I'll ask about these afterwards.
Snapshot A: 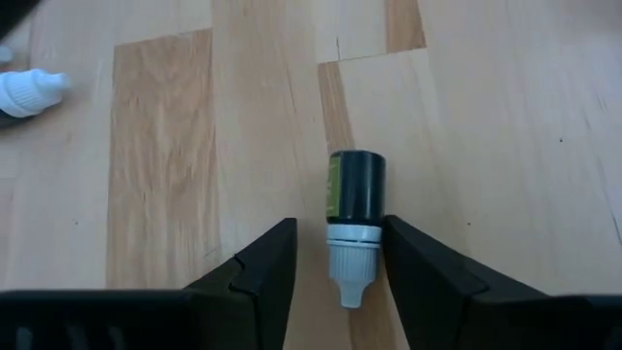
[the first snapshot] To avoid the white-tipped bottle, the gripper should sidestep right.
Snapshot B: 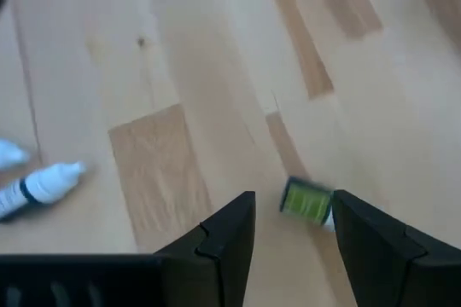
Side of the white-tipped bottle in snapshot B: left.
